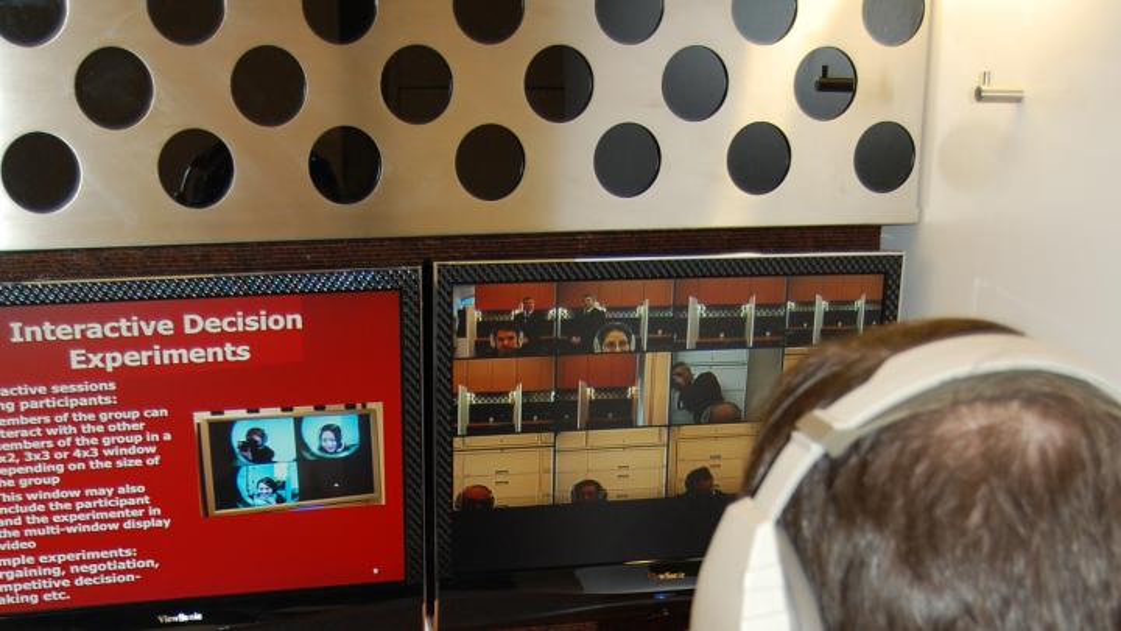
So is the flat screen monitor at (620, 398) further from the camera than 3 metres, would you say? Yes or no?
No
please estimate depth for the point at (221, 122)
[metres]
1.62 metres
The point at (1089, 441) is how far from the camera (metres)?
1.00 metres
